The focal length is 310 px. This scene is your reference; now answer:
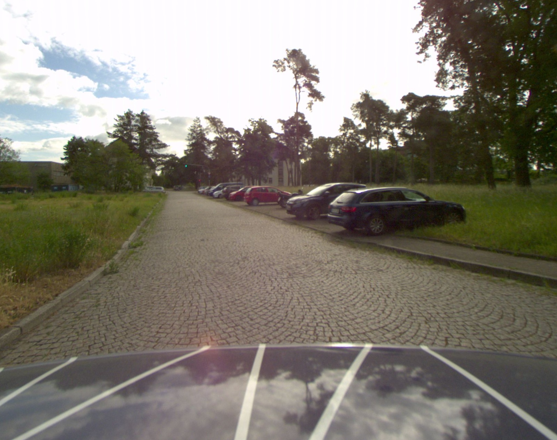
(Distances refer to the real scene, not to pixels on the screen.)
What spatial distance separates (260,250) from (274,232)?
324 centimetres

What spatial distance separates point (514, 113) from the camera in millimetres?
27452

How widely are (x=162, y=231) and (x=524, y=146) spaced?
99.4ft

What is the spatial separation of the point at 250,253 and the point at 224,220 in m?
7.43

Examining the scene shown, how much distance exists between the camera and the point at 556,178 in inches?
2524

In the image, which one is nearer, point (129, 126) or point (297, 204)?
point (297, 204)

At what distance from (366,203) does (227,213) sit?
987 cm

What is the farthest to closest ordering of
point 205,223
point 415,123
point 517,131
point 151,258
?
point 415,123
point 517,131
point 205,223
point 151,258

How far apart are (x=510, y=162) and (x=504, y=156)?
1.54 m

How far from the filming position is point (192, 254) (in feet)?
25.8

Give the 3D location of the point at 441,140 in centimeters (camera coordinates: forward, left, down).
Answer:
(7169, -3660, -1803)

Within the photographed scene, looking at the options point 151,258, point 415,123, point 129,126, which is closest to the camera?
point 151,258

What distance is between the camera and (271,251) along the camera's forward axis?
7.97 m

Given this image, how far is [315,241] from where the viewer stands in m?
9.87

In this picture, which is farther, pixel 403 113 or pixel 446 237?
pixel 403 113

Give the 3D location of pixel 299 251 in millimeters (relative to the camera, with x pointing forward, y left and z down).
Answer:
(8048, -497, 766)

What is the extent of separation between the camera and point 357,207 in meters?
9.55

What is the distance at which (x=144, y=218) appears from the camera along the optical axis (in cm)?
1461

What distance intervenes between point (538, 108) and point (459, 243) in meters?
25.0

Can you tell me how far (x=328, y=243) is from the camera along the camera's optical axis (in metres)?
9.46

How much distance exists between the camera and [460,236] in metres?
8.33

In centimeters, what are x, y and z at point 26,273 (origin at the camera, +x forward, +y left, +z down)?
(480, 392, 83)

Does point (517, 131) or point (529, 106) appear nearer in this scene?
point (517, 131)
